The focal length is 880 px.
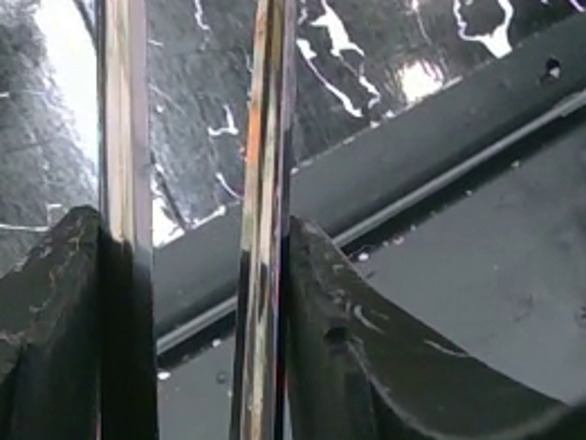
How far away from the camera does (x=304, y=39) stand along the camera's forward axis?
29.9cm

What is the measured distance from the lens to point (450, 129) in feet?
1.131

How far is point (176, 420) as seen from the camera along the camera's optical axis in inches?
12.67

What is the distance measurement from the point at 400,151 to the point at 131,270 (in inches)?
8.85

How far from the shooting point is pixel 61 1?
0.262 meters

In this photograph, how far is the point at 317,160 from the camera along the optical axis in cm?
32.0

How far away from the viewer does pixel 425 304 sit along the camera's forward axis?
0.352m

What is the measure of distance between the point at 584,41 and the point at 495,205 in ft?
0.256

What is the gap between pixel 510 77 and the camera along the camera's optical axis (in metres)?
0.351

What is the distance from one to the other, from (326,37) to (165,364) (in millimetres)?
129

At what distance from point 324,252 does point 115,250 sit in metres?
0.029

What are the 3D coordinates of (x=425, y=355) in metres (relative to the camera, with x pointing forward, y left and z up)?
(0.089, -0.013, -0.013)

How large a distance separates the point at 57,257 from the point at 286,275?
0.035 m

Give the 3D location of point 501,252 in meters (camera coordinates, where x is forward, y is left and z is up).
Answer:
(0.360, -0.082, -0.012)

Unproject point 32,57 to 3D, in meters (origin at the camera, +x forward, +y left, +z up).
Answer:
(0.264, 0.081, 0.051)

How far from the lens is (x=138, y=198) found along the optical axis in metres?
0.124

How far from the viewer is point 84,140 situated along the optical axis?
0.279m

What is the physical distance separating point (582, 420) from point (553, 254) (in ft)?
1.116
